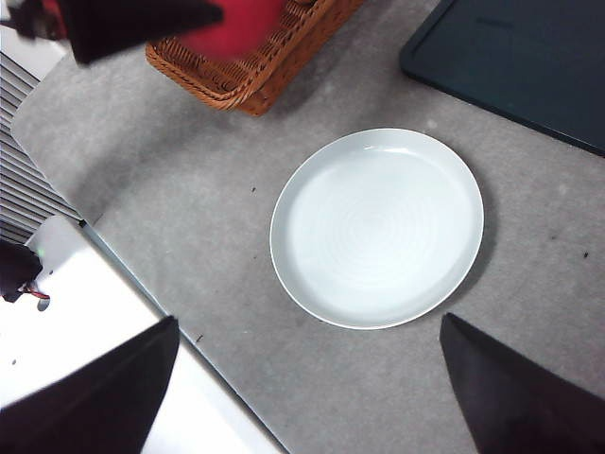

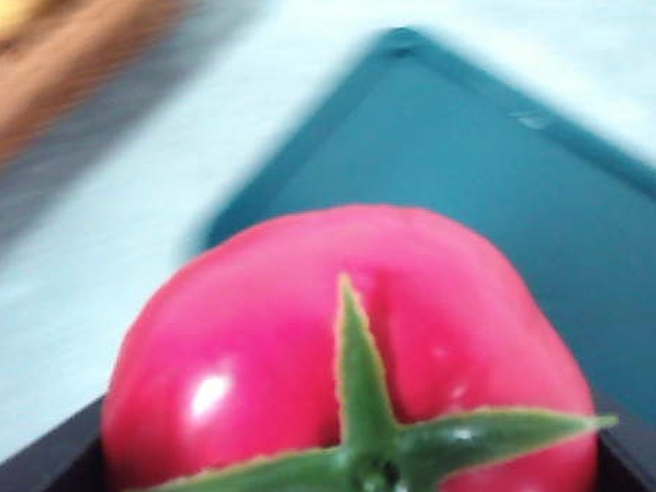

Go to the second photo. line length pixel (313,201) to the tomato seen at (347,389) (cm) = 20.3
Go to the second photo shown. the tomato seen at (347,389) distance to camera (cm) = 8.0
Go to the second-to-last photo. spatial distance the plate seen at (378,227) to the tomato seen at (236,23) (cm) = 19.9
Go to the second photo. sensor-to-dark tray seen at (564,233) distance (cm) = 26.9
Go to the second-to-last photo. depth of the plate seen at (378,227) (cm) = 37.6
